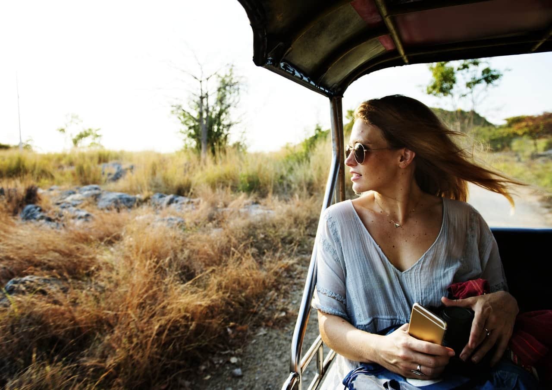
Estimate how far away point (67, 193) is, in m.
7.703
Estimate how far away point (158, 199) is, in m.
7.375
